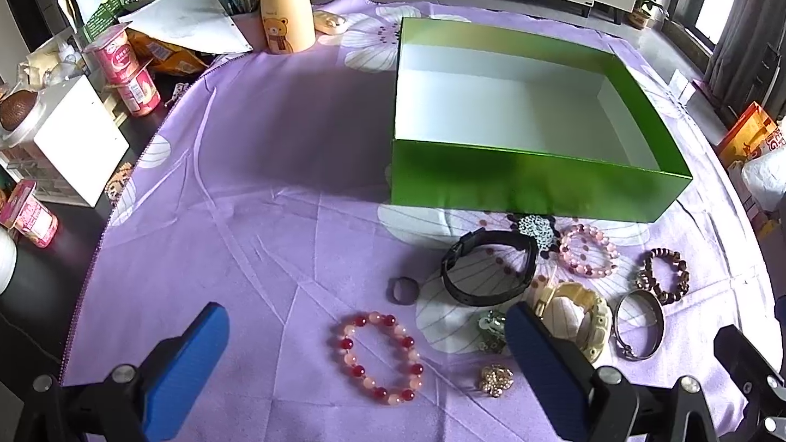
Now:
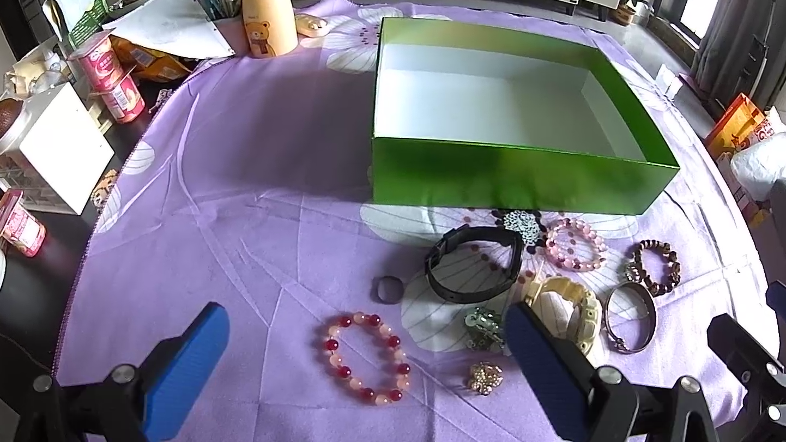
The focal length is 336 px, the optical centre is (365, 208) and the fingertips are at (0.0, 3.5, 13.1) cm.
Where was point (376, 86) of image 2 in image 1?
[396, 87]
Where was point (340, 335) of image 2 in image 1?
[355, 334]
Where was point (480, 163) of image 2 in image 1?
[497, 167]
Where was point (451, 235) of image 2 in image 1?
[467, 238]
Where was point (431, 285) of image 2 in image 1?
[446, 287]
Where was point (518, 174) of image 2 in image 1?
[534, 179]
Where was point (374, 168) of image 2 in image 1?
[393, 169]
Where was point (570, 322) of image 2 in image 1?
[580, 327]
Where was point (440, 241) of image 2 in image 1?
[456, 244]
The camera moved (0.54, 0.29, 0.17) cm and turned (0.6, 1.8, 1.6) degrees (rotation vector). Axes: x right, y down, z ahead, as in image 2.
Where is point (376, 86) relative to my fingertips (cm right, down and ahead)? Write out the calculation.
In image 1: (396, 87)
Lens distortion: small
Corrected for the turn = (396, 87) rotated by (-0.6, -1.8, -1.6) degrees = (382, 91)
Disparity in x = 382 - 376 = 6 px, too small to triangulate
Estimated depth ≈ 24.9 cm
Right of the camera ≈ 0.9 cm
Down from the camera ≈ -9.5 cm
Offset = (right, down, depth) - fingertips = (0.9, -9.5, 24.9) - (0.0, 3.5, 13.1) = (0.9, -13.0, 11.8) cm
Is that point where the fingertips would close? no
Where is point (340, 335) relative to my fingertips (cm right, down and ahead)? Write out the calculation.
In image 1: (355, 334)
Lens distortion: small
Corrected for the turn = (355, 334) rotated by (-0.6, -1.8, -1.6) degrees = (348, 339)
Disparity in x = 348 - 340 = 8 px, too small to triangulate
Estimated depth ≈ 21.5 cm
Right of the camera ≈ -1.7 cm
Down from the camera ≈ 8.6 cm
Offset = (right, down, depth) - fingertips = (-1.7, 8.6, 21.5) - (0.0, 3.5, 13.1) = (-1.7, 5.1, 8.4) cm
Is that point where the fingertips would close? no
